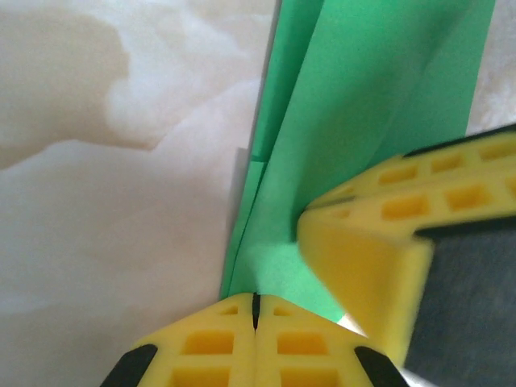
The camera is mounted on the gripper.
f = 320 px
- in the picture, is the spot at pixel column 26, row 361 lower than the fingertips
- Yes.
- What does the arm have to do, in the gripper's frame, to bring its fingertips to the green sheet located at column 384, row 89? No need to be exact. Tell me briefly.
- That's 4 centimeters to the right, 6 centimeters up and 3 centimeters forward.
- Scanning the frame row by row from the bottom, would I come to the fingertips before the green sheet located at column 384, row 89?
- Yes.
